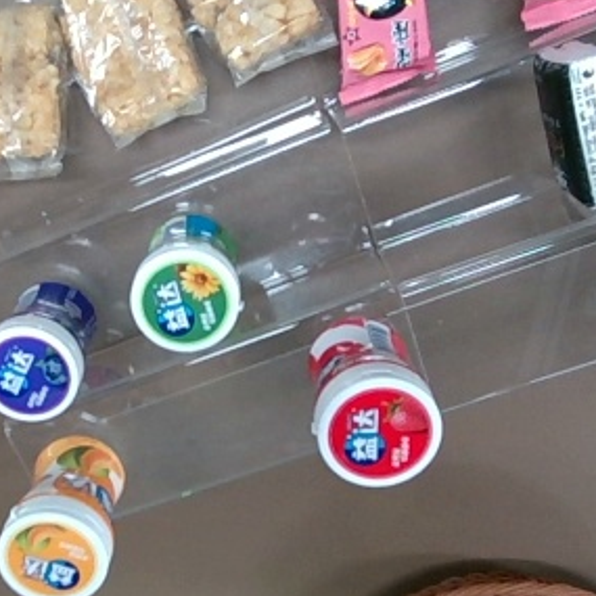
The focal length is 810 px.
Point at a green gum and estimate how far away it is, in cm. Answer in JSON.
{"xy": [187, 293], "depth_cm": 40.5}
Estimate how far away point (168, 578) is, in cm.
67.3
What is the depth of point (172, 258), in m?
0.400
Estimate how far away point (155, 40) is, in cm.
47.7
